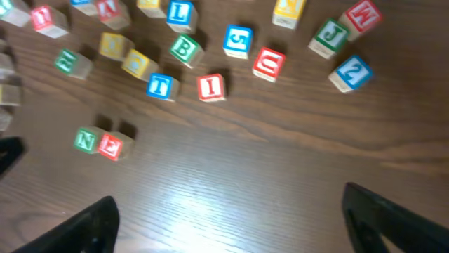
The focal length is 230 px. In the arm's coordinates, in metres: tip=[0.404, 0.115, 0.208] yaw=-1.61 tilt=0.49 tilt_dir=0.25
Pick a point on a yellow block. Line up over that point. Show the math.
Yellow block: at (136, 63)
Where the gripper would land: (246, 157)
Gap right in the picture ≈ -0.143 m
Gap up in the picture ≈ 0.123 m
Picture right, in the arm's axes = (cos(yaw), sin(yaw)) = (cos(-1.61), sin(-1.61)) = (-0.039, -0.999)
Picture up, in the arm's axes = (-sin(yaw), cos(yaw)) = (0.999, -0.039)
Move = gap right * picture right + gap up * picture up = -0.143 * (-0.039, -0.999) + 0.123 * (0.999, -0.039) = (0.128, 0.138) m
New position = tip + move = (0.404, 0.115) + (0.128, 0.138) = (0.532, 0.253) m
Distance to move = sqrt(0.128^2 + 0.138^2) = 0.188 m
Lined up already (within 0.02 m)? 0.188 >= 0.02, so no
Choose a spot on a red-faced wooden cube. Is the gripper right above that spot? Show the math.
Red-faced wooden cube: at (50, 24)
Where the gripper would land: (246, 157)
Gap right in the picture ≈ -0.274 m
Gap up in the picture ≈ 0.185 m
Picture right, in the arm's axes = (cos(yaw), sin(yaw)) = (cos(-1.61), sin(-1.61)) = (-0.039, -0.999)
Picture up, in the arm's axes = (-sin(yaw), cos(yaw)) = (0.999, -0.039)
Move = gap right * picture right + gap up * picture up = -0.274 * (-0.039, -0.999) + 0.185 * (0.999, -0.039) = (0.196, 0.267) m
New position = tip + move = (0.404, 0.115) + (0.196, 0.267) = (0.600, 0.382) m
Distance to move = sqrt(0.196^2 + 0.267^2) = 0.331 m
Lined up (within 0.02 m)? 0.331 >= 0.02, so no
